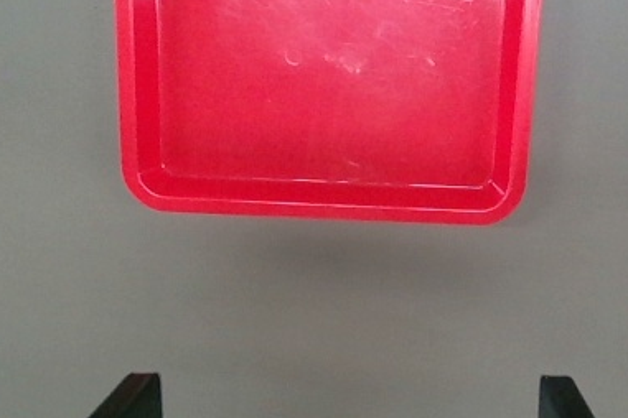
Q1. Is the red tray located at (328,41) still farther away than 620 mm along the line the tool tip is pointing?
A1. no

Q2. left or right of the jaws: the red tray located at (328,41)
A2. left

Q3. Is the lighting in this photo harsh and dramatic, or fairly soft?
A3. Fairly soft

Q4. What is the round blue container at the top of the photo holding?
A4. It's red and rectangular, and looks empty.

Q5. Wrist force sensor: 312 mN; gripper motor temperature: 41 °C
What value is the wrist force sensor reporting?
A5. The wrist force sensor is reporting 312 mN.

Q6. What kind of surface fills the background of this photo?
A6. The background is a plain, smooth gray surface.

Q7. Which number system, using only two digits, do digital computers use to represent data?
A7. Binary

